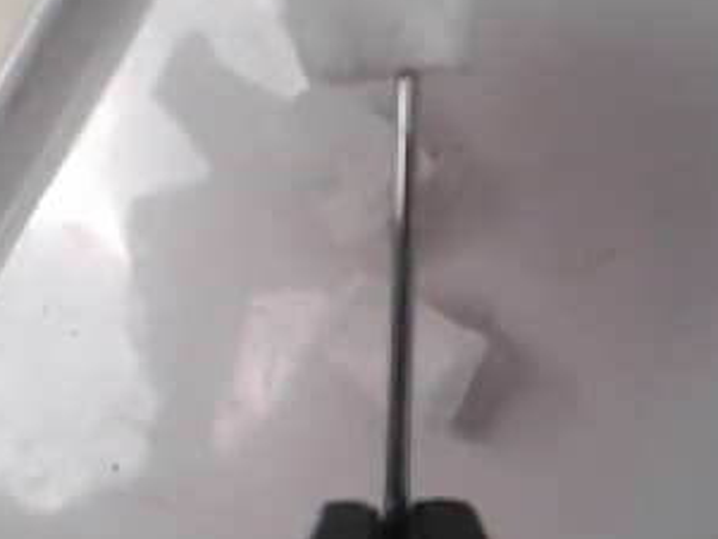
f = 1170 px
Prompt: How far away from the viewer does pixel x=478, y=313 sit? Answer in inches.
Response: Approximately 8.6 inches.

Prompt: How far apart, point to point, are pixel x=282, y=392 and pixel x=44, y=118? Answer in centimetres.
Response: Approximately 8.3 centimetres.

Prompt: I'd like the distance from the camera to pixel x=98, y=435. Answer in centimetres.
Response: Approximately 24.7 centimetres.

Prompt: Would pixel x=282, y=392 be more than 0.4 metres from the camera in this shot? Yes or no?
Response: No.

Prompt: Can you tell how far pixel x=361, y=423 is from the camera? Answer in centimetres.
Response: Approximately 22.5 centimetres.

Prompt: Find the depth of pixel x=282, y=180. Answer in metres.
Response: Approximately 0.238 metres.

